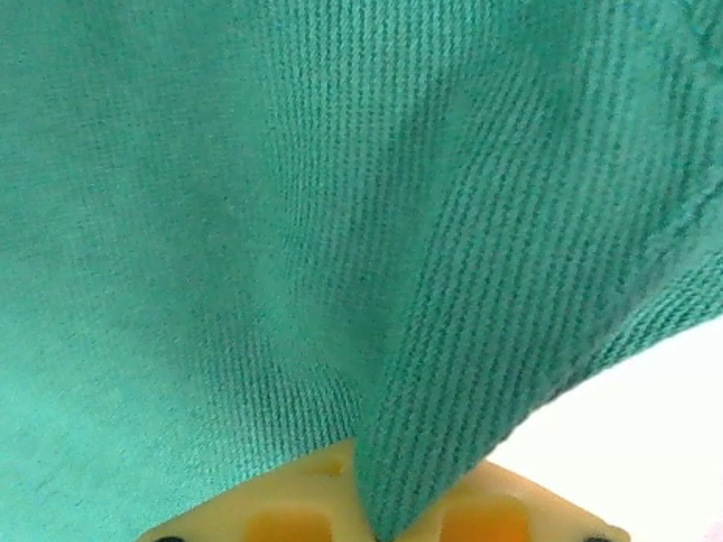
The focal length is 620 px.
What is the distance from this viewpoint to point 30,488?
0.119 m

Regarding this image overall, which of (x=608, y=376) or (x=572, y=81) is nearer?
(x=572, y=81)

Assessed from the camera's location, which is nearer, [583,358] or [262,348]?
[583,358]

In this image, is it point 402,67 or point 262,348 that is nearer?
point 402,67

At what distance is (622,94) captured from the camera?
71mm

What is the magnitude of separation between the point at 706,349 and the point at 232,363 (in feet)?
0.257

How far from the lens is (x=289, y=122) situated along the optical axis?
0.085 meters

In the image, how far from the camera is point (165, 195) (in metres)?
0.092

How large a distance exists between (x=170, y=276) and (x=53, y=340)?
2.3 centimetres

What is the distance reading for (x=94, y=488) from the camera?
117 mm

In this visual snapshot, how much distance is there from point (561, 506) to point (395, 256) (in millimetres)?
38

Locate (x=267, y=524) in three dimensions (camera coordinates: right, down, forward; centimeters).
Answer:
(-1.1, 2.9, 7.3)

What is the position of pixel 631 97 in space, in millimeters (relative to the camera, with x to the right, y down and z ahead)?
(32, -21, 71)

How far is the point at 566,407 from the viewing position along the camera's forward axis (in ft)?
0.349

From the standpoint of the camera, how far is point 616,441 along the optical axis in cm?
10.9

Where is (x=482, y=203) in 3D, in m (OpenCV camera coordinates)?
(0.015, -0.008, 0.074)

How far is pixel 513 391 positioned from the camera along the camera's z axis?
0.073 m

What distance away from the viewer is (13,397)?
4.24 inches

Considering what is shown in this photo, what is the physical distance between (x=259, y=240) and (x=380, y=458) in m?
0.037

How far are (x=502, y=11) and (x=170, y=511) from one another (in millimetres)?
103
